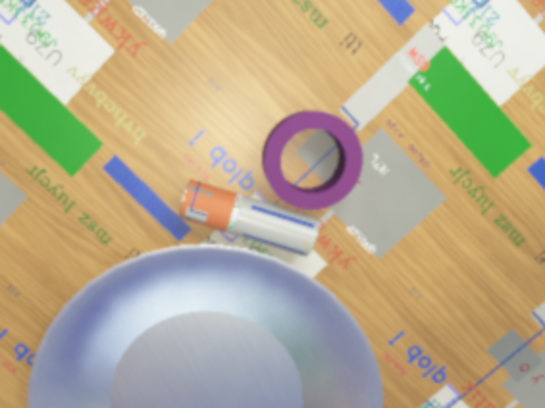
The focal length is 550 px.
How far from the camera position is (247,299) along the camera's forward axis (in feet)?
0.963

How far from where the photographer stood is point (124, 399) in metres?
0.304

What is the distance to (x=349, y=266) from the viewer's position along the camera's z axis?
30.4 centimetres

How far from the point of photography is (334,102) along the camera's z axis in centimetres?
28.8

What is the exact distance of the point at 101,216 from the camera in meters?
0.288

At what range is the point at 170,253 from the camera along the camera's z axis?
27.5cm

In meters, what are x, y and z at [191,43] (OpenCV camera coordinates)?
(-0.041, -0.081, 0.276)

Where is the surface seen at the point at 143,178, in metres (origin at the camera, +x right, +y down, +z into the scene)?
(-0.069, -0.014, 0.286)

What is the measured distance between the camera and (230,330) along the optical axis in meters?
0.302

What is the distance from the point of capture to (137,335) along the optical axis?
0.977 ft

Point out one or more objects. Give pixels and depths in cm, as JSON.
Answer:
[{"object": "plate", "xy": [205, 393], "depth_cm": 30.8}, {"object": "battery", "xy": [249, 218], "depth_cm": 27.4}]
